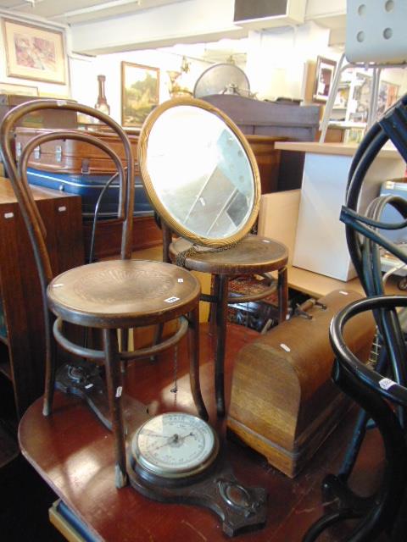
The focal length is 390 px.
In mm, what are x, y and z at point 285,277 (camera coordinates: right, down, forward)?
(309, 24, 1467)

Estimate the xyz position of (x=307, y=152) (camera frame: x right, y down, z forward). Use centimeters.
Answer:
(53, -61, 200)

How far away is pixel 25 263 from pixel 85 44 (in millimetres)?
6707

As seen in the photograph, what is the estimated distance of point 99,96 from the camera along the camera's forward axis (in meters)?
6.14

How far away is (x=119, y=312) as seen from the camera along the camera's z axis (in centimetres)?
89

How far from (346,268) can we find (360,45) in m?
1.06

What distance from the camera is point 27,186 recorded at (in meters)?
1.13

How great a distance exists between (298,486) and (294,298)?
1090 millimetres

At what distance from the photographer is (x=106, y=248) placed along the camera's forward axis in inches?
69.9

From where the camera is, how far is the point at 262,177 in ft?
8.34

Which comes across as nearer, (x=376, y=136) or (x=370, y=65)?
(x=376, y=136)

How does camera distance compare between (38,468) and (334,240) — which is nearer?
(38,468)

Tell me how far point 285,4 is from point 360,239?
3.90 meters

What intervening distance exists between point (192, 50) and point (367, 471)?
918cm

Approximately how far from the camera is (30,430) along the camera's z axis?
4.18 ft

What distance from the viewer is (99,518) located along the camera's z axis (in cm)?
99

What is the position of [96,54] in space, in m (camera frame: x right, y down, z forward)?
(-1.96, -3.96, 7.10)

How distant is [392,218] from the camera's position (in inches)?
72.2

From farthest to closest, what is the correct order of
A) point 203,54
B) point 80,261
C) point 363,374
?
point 203,54, point 80,261, point 363,374

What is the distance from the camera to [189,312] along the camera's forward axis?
107 cm

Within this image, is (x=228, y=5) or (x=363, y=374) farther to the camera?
(x=228, y=5)

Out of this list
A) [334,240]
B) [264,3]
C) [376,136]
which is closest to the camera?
[376,136]

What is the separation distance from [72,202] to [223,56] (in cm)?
891
